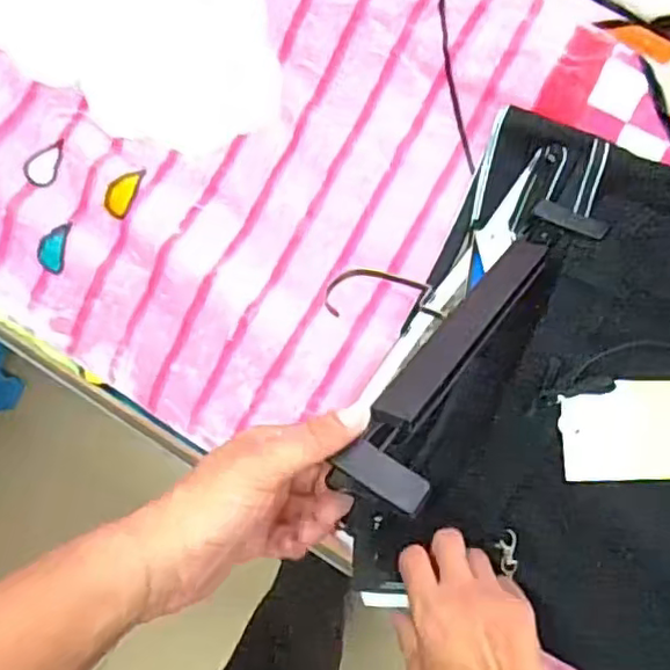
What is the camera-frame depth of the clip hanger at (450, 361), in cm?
47.0
